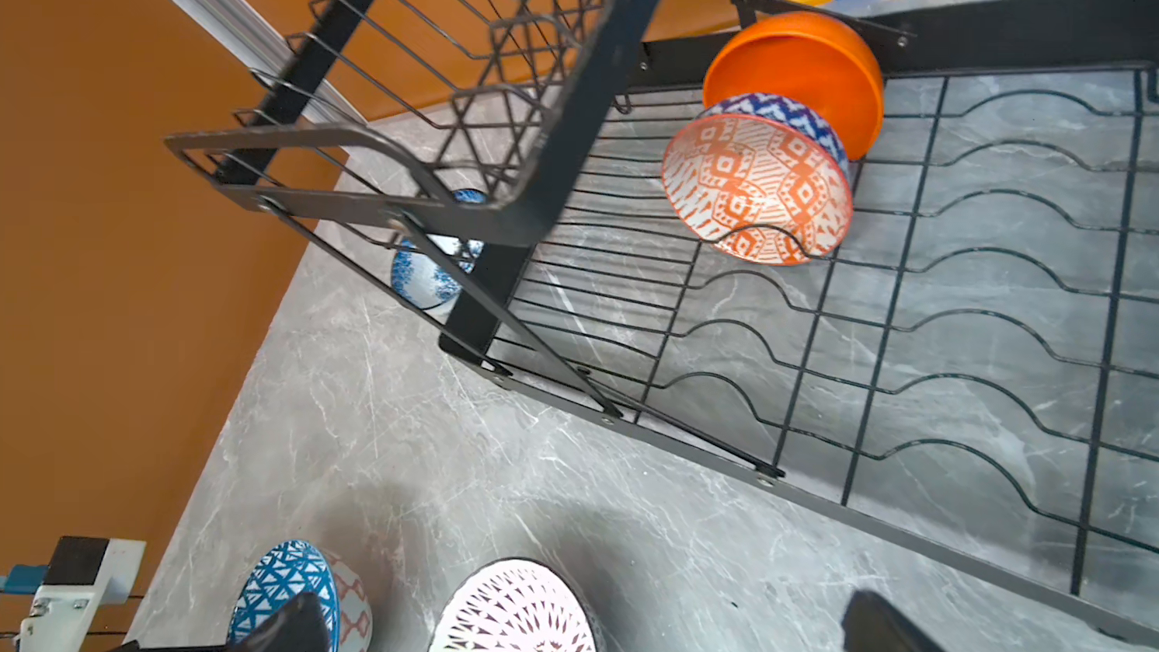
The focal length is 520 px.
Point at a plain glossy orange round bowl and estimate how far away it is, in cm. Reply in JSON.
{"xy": [801, 71], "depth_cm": 33.2}
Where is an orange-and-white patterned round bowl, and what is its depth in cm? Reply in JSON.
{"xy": [754, 188], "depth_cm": 36.7}
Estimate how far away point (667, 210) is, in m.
0.430
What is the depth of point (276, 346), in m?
0.627
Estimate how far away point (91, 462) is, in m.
0.563
